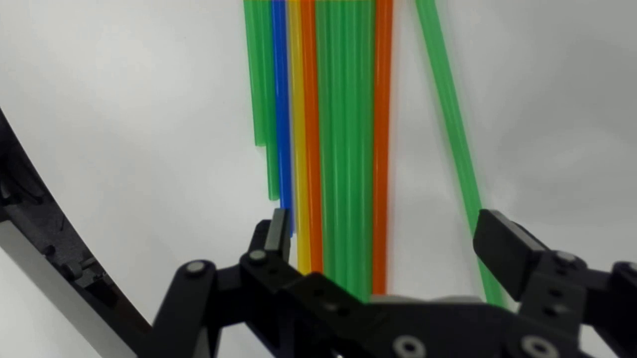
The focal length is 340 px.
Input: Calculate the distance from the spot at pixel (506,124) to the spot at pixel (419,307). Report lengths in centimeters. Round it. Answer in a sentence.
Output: From the spot at pixel (506,124) to the spot at pixel (419,307) it is 11 centimeters.
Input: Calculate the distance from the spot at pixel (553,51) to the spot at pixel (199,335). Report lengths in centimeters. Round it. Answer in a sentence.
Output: From the spot at pixel (553,51) to the spot at pixel (199,335) it is 16 centimeters.
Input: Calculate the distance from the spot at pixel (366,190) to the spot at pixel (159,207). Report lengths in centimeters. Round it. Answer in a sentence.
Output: From the spot at pixel (366,190) to the spot at pixel (159,207) it is 18 centimeters.
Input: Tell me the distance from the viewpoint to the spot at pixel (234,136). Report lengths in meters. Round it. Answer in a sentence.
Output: The spot at pixel (234,136) is at a depth of 0.23 meters.
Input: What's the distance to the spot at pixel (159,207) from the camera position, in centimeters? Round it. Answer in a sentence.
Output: The camera is separated from the spot at pixel (159,207) by 28 centimeters.
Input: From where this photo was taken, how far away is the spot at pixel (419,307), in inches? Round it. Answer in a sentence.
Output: Relative to the camera, the spot at pixel (419,307) sits at a depth of 3 inches.
